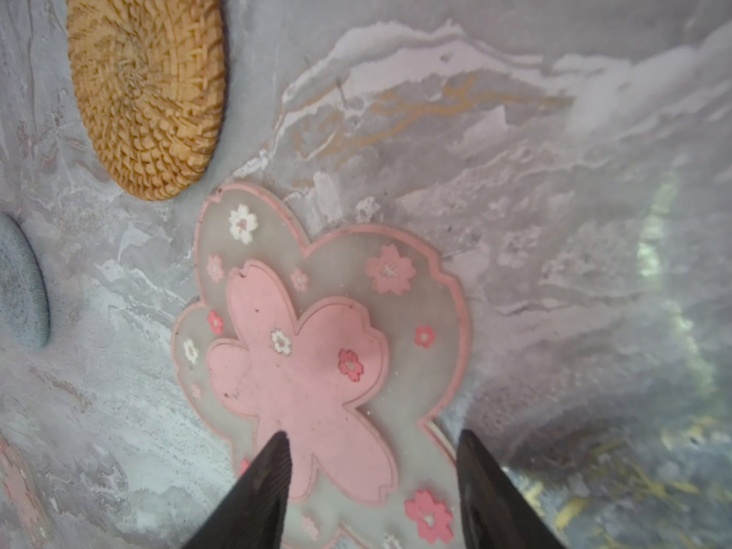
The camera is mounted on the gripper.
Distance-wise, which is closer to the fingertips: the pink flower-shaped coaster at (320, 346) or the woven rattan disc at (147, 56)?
the pink flower-shaped coaster

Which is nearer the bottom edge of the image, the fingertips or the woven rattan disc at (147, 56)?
the fingertips

